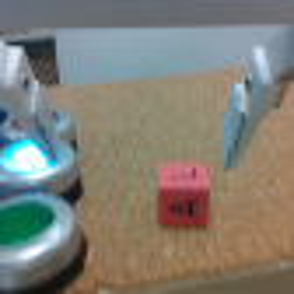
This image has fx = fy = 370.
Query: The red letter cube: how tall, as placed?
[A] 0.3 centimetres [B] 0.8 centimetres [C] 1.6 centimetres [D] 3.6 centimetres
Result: [D]
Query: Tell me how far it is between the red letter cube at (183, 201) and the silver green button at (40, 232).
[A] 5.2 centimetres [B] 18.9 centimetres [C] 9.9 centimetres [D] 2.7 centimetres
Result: [C]
